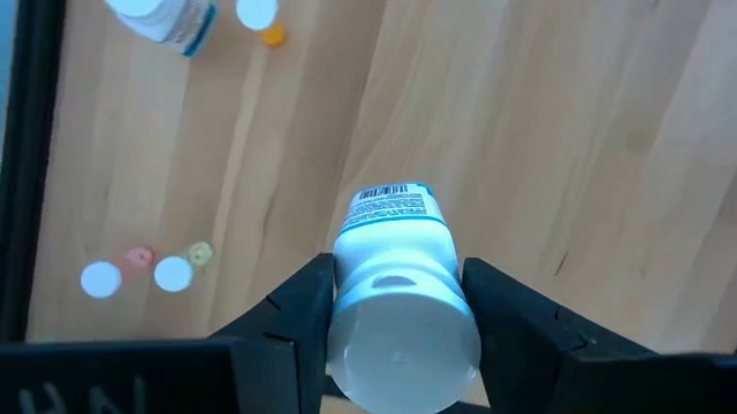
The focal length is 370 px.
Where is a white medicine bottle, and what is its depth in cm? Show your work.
Location: (397, 292)
Opposite edges: (334, 298), (465, 298)
Span in pixels = 465 - 334 = 131 px
Actual span ≈ 3.2 cm
Depth = focal length · actual span / span in pixels = 370 · 3.2 / 131 = 9.0 cm
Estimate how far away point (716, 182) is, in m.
0.36
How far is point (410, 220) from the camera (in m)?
0.11
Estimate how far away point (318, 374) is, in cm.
6.7
